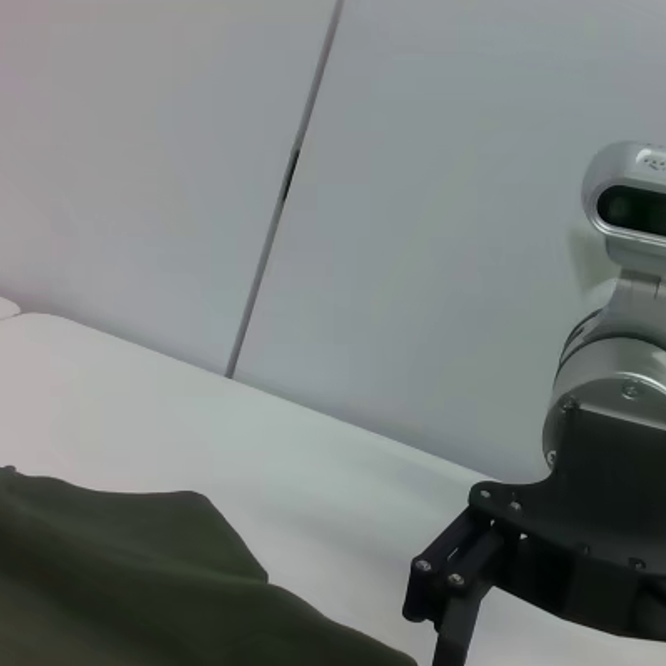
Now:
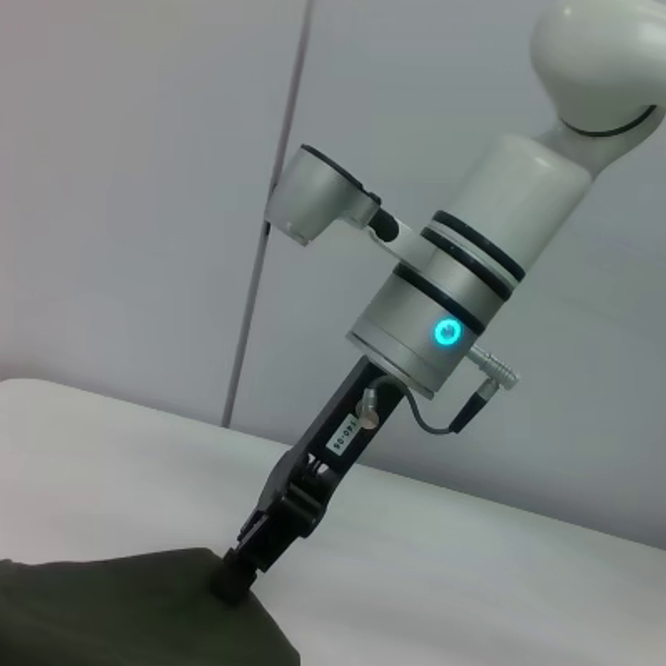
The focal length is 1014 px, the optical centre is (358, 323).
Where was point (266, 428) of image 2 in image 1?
[266, 382]
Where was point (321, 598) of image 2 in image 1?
[299, 531]
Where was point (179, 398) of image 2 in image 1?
[186, 346]
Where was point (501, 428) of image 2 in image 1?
[488, 402]
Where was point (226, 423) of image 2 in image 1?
[229, 373]
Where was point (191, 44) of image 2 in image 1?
[228, 10]
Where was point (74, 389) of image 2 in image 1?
[88, 328]
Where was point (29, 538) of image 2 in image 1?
[35, 449]
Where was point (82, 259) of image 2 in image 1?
[108, 206]
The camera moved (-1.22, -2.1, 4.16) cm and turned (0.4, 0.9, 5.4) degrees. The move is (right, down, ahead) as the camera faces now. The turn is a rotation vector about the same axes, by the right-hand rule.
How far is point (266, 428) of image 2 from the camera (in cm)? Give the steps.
Same point in image 1: (266, 382)
Lens distortion: small
Corrected for the turn = (266, 382) rotated by (-0.4, -0.9, -5.4) degrees = (256, 398)
Shift in y = 398 - 428 = -30 px
Pixels from centre = 398 - 323 = 75 px
Depth = (focal length · move down - pixels from centre · move ahead) / shift = (1014 · (-2.1) - 75 · 4.16) / (-30) = (-2129.4 - 312) / (-30) = -2441.4 / (-30) = 81.4 cm
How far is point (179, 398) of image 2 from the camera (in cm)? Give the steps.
Same point in image 1: (186, 346)
Lens distortion: small
Corrected for the turn = (186, 346) rotated by (-0.4, -0.9, -5.4) degrees = (173, 370)
Shift in y = 370 - 398 = -28 px
Pixels from centre = 370 - 323 = 47 px
Depth = (focal length · move down - pixels from centre · move ahead) / shift = (1014 · (-2.1) - 47 · 4.16) / (-28) = (-2129.4 - 195.52) / (-28) = -2324.92 / (-28) = 83.0 cm
